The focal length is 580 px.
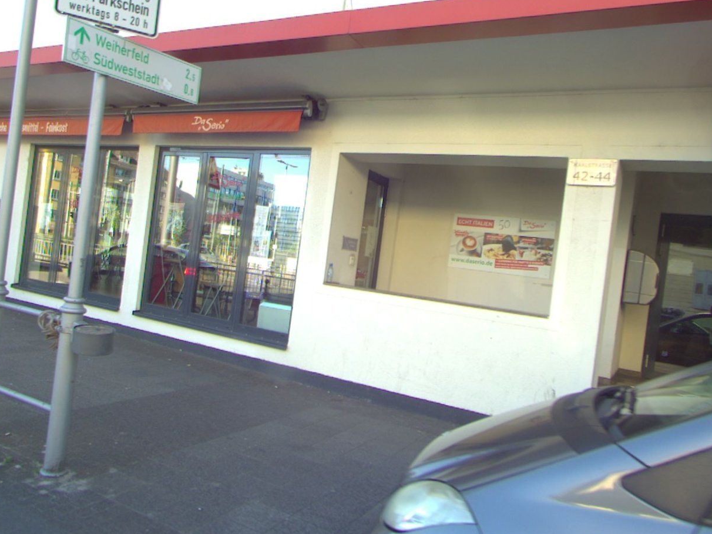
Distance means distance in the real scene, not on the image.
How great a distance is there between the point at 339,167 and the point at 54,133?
4862mm

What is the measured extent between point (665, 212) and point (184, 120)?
6829mm

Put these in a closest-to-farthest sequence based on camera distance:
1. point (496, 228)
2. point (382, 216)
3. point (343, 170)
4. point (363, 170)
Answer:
point (343, 170), point (363, 170), point (496, 228), point (382, 216)

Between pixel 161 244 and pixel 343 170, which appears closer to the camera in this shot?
pixel 343 170

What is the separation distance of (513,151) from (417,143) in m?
1.03

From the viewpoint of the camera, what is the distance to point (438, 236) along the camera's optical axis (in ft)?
27.4

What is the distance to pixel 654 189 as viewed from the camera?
339 inches

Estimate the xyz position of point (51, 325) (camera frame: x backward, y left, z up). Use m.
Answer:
(-8.41, 4.54, -0.84)

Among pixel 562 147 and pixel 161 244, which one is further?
pixel 161 244

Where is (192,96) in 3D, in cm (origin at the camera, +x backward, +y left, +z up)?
(-393, 113, 113)

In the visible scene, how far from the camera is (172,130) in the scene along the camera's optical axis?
7526mm

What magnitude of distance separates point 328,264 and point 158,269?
3.08 meters

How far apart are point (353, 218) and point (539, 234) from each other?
248cm

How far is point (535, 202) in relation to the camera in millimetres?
7786

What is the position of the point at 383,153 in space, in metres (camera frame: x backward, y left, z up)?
(-6.54, -0.31, 1.23)

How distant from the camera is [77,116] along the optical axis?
8.47 meters

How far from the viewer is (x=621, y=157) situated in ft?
18.0

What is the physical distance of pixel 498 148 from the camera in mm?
5988

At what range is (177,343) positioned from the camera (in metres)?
7.81

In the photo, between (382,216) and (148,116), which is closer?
(148,116)

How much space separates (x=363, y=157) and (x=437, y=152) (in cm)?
105

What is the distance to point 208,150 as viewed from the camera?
25.7 feet

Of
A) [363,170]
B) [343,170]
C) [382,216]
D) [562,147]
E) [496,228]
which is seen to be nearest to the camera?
[562,147]
